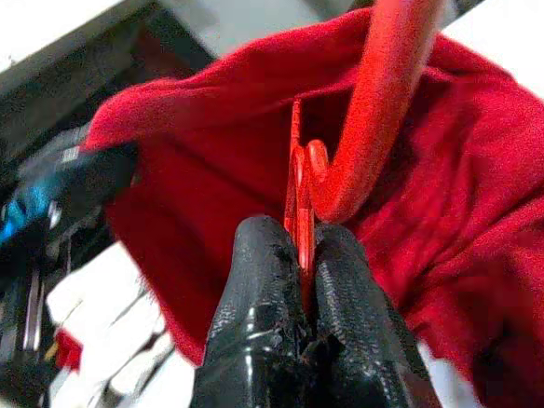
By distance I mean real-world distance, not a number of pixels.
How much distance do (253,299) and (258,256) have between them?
0.39 inches

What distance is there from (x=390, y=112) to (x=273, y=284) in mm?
34

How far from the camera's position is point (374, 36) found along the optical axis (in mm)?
60

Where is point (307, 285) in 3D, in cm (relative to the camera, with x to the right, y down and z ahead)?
(0.7, 1.6, 7.3)

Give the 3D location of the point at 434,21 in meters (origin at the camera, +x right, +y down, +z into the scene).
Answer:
(0.026, -0.029, 0.060)

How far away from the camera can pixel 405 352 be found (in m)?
0.059

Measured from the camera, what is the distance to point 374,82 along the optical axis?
2.32 inches

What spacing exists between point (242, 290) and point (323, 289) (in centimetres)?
1.5

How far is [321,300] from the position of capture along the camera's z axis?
6.8 cm

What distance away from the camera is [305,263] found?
7.5 cm

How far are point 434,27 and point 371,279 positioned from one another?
0.044 meters

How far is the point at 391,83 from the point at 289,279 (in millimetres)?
36

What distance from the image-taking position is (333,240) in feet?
0.259

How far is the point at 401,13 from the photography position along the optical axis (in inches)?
2.34

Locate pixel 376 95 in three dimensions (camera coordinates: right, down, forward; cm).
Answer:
(1.6, -1.7, 5.8)

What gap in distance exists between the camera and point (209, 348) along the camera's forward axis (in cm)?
6.2

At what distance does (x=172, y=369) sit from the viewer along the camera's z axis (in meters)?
0.493
